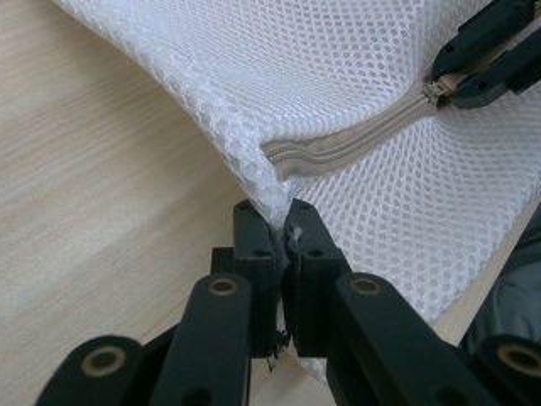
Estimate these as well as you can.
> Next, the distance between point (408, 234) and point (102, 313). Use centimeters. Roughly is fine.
11 centimeters.
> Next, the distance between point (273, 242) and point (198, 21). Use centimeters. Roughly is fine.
12 centimeters.
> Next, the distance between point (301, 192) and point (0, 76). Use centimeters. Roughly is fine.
11 centimeters.
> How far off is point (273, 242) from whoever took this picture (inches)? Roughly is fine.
4 inches.
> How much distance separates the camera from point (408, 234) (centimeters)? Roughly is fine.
15 centimeters.
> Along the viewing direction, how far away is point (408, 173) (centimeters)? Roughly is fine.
16 centimeters.
